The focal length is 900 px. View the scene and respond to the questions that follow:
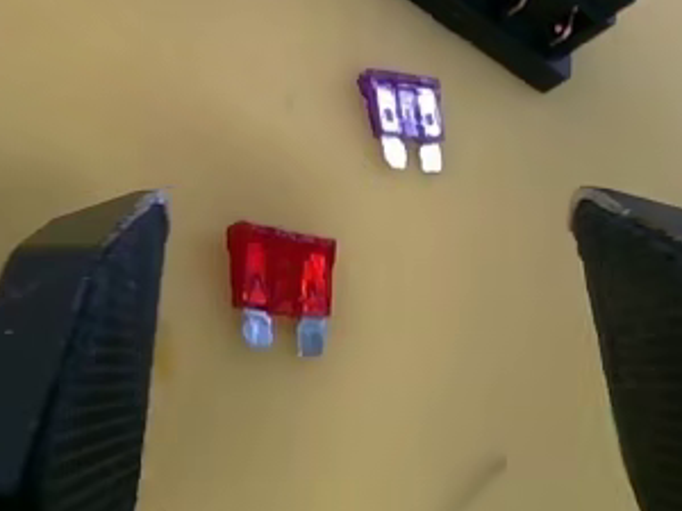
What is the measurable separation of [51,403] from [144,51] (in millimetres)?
91

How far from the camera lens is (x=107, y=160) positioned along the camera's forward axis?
0.426ft

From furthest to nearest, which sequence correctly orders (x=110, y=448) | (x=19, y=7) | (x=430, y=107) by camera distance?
(x=430, y=107) > (x=19, y=7) > (x=110, y=448)

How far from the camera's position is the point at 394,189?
16.6 cm

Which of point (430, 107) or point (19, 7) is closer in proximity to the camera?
point (19, 7)

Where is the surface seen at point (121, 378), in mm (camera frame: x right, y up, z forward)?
(-18, -10, 75)

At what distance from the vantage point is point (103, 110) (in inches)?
5.18

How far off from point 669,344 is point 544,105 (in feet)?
0.443

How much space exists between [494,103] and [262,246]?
7.9 cm

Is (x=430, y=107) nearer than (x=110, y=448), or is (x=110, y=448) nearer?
(x=110, y=448)

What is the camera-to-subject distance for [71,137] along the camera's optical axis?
0.417ft

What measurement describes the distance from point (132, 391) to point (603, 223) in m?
0.049

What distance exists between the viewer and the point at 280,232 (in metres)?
0.141

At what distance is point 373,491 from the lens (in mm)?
142

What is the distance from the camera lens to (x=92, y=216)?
0.272 ft

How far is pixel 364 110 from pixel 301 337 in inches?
1.96

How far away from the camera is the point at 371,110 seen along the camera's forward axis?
0.167 m

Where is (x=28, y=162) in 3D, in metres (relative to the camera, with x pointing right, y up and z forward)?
(-0.044, 0.013, 0.122)

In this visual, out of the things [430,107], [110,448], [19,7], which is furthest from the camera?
[430,107]

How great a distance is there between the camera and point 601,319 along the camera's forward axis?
0.098m

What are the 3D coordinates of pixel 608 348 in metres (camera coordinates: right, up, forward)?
(0.027, -0.009, 0.096)

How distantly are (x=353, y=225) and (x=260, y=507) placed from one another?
0.166 ft
